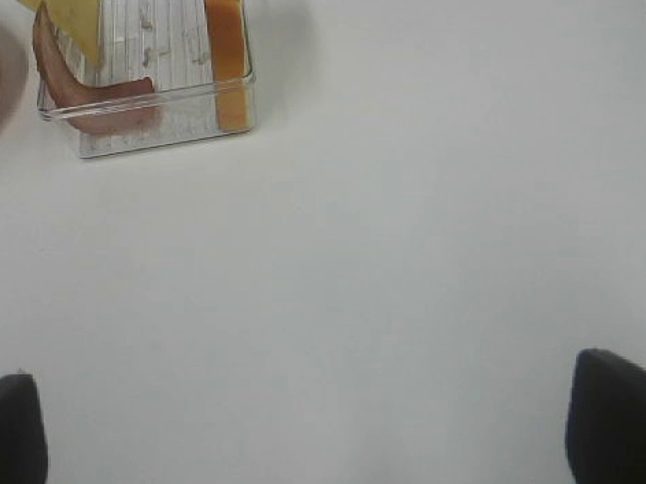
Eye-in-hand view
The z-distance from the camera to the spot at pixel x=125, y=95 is 46 centimeters.
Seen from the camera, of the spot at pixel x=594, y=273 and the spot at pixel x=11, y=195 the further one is the spot at pixel x=11, y=195.
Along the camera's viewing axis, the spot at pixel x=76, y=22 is 48 centimeters out.
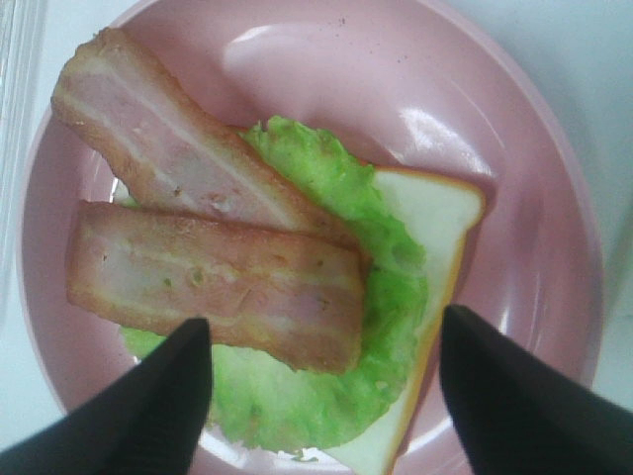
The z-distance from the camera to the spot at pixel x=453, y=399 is 11 centimeters.
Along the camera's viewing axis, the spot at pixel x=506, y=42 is 16 centimeters out.
